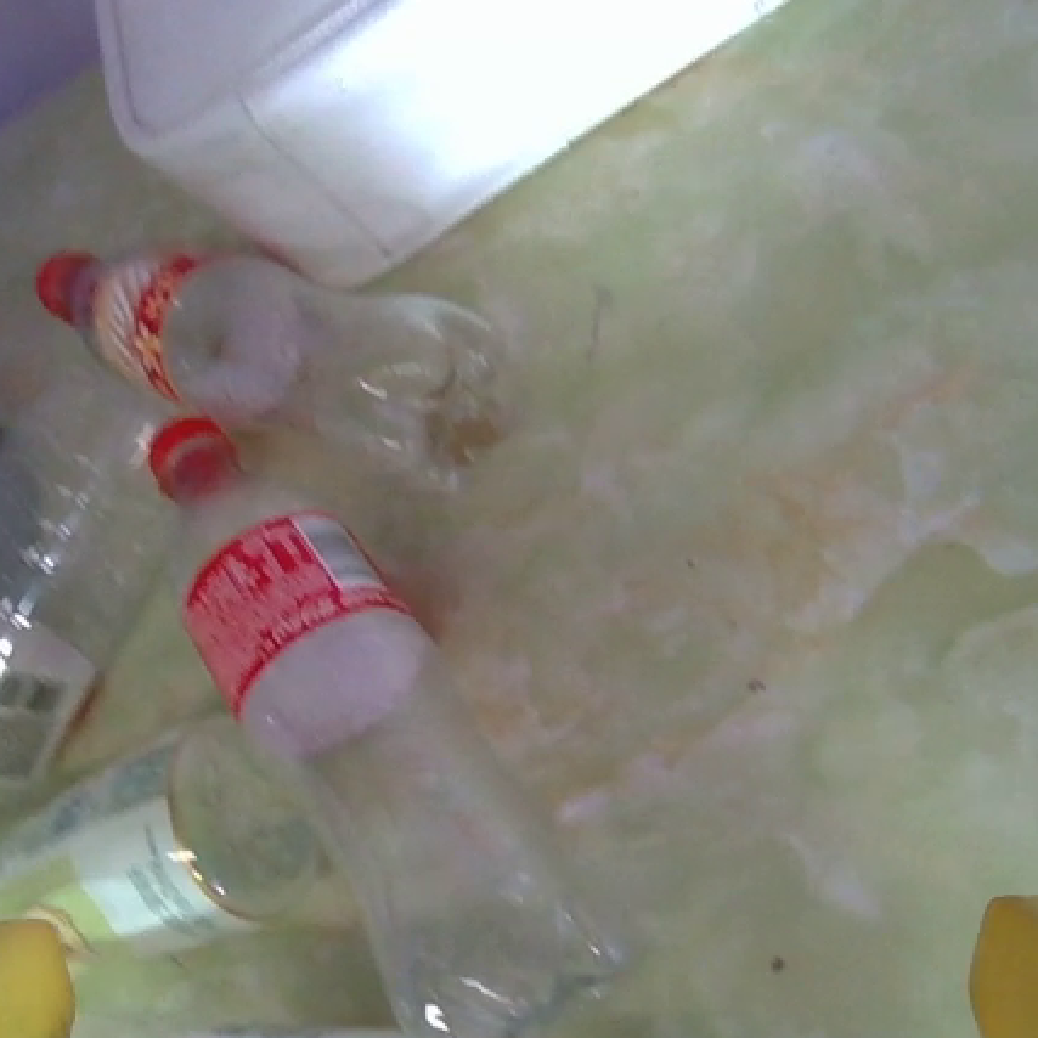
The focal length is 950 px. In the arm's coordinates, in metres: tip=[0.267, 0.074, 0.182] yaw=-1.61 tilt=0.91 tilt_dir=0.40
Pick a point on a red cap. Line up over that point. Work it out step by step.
Red cap: at (59, 278)
Going straight down, the gripper lands at: (853, 940)
Gap right in the image ~ -0.279 m
Gap up in the image ~ 0.275 m
Image right, in the arm's axes = (cos(yaw), sin(yaw)) = (cos(-1.61), sin(-1.61)) = (-0.039, -0.999)
Image up, in the arm's axes = (-sin(yaw), cos(yaw)) = (0.999, -0.039)
Move = gap right * image right + gap up * image up = -0.279 * (-0.039, -0.999) + 0.275 * (0.999, -0.039) = (0.286, 0.268) m
New position = tip + move = (0.267, 0.074) + (0.286, 0.268) = (0.553, 0.342) m
Length of the move = sqrt(0.286**2 + 0.268**2) = 0.392 m
Lined up before the move (within 0.02 m)? 0.392 >= 0.02, so no
